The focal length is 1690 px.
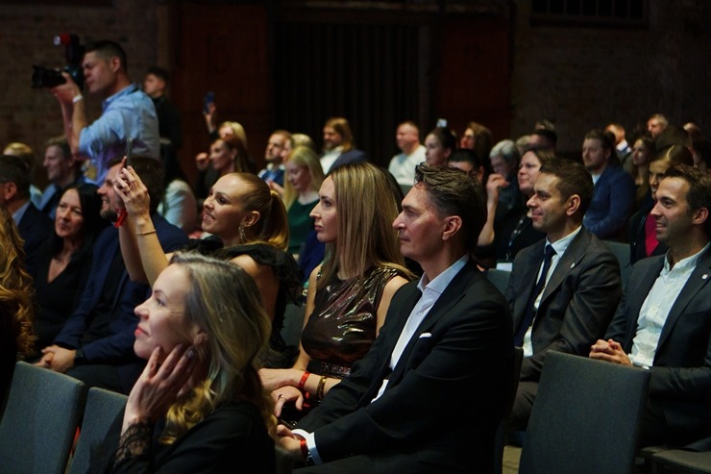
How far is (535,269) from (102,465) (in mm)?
3627

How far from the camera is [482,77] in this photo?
2124cm

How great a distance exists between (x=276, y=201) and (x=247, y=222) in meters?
0.16

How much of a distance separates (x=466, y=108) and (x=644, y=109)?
3905 mm

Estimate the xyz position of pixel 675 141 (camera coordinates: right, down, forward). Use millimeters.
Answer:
(2250, -668, 11877)

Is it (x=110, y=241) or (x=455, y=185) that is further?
(x=110, y=241)

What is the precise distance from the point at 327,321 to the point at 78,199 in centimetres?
263

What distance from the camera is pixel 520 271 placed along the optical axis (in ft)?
24.2

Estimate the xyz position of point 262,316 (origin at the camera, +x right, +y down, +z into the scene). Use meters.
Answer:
(-0.21, 0.18, 3.78)

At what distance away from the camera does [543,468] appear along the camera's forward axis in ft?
17.2

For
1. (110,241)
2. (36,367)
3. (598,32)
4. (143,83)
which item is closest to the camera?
(36,367)

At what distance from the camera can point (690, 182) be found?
6529 millimetres

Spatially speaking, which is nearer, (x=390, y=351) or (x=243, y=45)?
(x=390, y=351)

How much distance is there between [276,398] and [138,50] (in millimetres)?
12890

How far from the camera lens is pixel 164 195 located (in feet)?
33.2

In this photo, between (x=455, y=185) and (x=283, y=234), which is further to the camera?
(x=283, y=234)

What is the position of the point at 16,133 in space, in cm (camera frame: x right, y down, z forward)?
(-347, -106, 1734)

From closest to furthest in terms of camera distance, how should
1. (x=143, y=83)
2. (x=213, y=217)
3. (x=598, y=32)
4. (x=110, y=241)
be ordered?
(x=213, y=217) < (x=110, y=241) < (x=143, y=83) < (x=598, y=32)

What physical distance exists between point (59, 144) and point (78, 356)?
5.64 meters

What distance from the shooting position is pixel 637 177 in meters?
13.7

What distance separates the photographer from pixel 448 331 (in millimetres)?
4735

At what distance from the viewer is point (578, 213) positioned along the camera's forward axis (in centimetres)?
729

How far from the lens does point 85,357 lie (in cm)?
726
